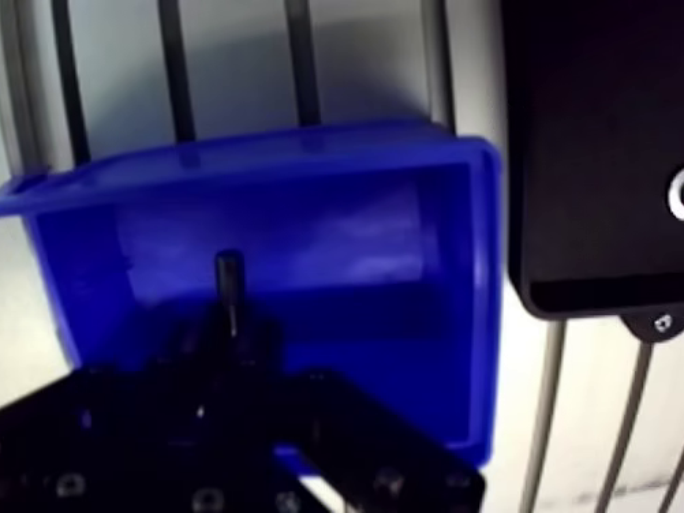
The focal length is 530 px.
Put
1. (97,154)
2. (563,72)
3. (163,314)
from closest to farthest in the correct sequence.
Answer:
(563,72) < (97,154) < (163,314)

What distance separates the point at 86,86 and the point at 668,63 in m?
0.23

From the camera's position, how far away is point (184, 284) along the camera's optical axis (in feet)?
0.71

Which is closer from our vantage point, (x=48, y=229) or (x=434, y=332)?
(x=48, y=229)

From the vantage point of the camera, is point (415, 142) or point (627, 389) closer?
point (415, 142)

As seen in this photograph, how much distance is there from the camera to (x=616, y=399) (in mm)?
229

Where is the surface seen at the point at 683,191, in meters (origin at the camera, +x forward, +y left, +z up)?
(0.184, -0.143, 0.028)

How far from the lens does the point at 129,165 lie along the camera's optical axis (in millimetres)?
164

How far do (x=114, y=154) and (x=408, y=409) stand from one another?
0.15 metres

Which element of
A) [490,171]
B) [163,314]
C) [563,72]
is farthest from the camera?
[163,314]

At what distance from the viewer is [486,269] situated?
0.13 m

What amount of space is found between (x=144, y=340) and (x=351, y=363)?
9.5 cm

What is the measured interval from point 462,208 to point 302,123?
0.08m

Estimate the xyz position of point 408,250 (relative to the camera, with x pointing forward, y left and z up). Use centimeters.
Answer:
(20.5, -2.6, 0.2)

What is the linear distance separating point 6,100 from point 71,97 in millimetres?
31

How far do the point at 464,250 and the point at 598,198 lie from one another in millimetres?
82

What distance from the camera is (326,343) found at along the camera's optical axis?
0.22 meters

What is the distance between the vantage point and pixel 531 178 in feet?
0.58

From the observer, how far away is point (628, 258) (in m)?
0.20

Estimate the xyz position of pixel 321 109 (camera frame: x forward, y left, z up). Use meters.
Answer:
(0.190, 0.007, 0.055)

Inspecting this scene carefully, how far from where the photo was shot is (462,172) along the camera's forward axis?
138 mm

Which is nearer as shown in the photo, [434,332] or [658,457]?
[434,332]

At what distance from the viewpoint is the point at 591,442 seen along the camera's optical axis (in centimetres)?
23.9
